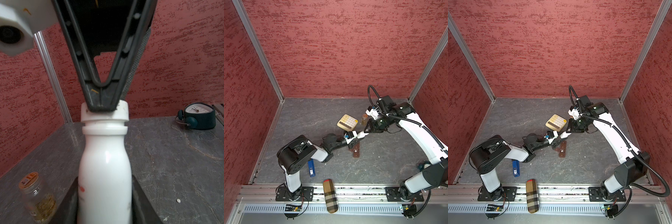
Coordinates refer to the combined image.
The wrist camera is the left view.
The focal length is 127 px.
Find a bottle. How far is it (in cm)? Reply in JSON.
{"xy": [104, 155], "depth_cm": 7.1}
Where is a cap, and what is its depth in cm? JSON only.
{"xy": [122, 114], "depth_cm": 7.5}
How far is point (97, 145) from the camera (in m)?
0.07
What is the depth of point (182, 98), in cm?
55.3
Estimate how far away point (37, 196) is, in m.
0.25
